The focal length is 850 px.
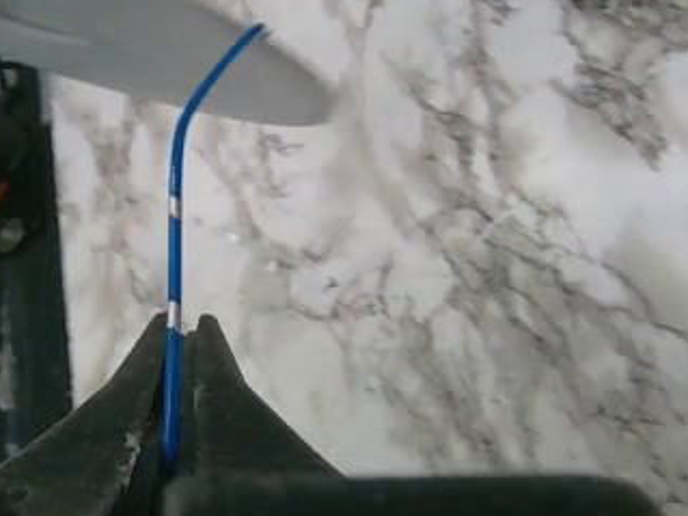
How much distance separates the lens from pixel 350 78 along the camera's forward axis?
19.97 inches

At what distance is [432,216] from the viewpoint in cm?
44.1

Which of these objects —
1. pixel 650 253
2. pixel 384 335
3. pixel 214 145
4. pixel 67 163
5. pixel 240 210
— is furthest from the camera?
pixel 67 163

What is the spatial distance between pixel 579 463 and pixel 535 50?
0.203 metres

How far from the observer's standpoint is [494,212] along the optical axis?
16.58 inches

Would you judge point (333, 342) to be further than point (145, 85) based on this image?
Yes

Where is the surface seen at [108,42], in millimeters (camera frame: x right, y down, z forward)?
(-62, -57, 216)

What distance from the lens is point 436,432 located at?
40.0 cm

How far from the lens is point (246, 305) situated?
494mm

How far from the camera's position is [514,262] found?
0.406 m

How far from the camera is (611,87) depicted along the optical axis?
0.408 m

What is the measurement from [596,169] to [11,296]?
44.8 cm

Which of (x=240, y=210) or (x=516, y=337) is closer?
(x=516, y=337)

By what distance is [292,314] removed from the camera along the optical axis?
473 mm

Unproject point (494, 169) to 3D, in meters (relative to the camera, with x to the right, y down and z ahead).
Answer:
(0.073, -0.044, 0.429)

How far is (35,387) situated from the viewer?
22.87 inches

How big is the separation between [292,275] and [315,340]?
4.4cm

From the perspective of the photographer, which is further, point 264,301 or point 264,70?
point 264,301

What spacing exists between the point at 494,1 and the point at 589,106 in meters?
0.092

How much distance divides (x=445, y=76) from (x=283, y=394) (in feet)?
0.630

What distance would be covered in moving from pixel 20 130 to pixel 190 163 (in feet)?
0.702

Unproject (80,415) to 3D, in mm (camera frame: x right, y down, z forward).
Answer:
(-31, 19, 97)

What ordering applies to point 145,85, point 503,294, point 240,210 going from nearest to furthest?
point 145,85 < point 503,294 < point 240,210
